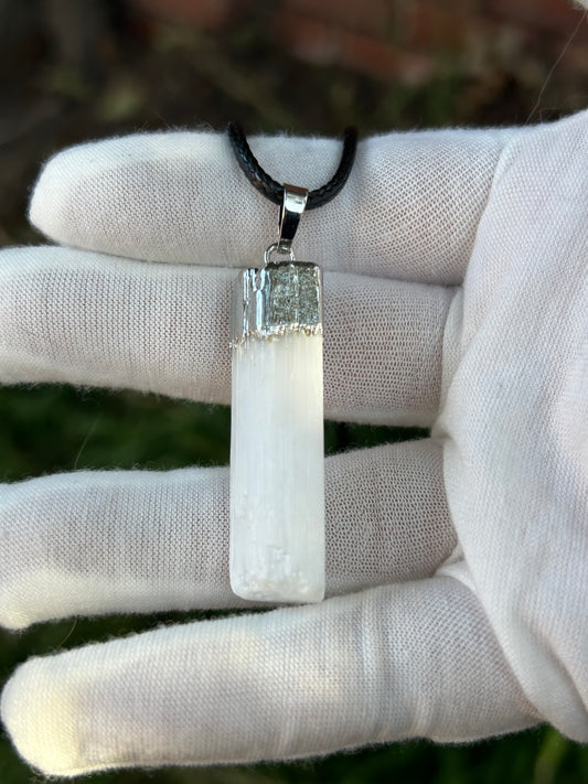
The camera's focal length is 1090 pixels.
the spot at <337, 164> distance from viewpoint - 6.6in
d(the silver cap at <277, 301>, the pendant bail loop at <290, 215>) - 0.6in
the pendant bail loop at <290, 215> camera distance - 6.2in
